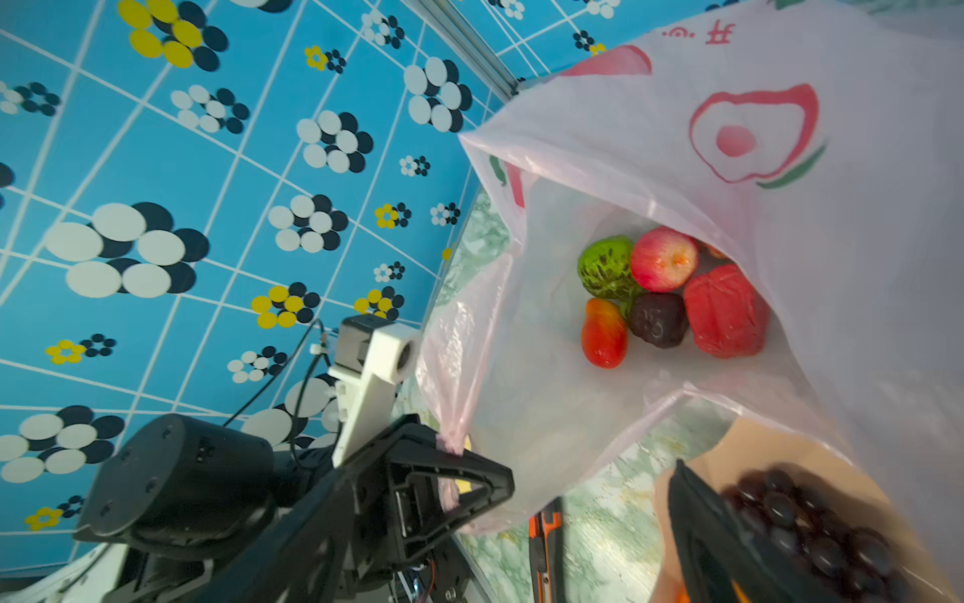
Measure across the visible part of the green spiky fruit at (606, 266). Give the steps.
Physical size ≈ 6.4 cm
Edge pixels: (603, 239), (610, 299)
Size in pixels = sqrt((610 - 603)^2 + (299 - 239)^2) = 60 px
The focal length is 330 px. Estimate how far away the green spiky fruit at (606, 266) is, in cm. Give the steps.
Distance = focal length * physical size / size in pixels = 330 * 6.4 / 60 = 35.2 cm
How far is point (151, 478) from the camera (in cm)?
17.8
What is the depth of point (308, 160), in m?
0.566
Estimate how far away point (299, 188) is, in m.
0.568
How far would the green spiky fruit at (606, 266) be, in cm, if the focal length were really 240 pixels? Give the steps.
Distance = focal length * physical size / size in pixels = 240 * 6.4 / 60 = 25.6 cm
